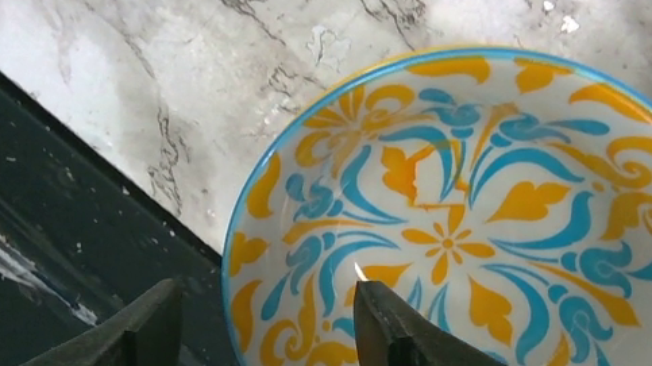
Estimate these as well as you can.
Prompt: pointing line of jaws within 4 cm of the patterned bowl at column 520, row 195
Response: No.

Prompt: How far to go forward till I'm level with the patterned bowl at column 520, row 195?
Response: Approx. 27 mm.

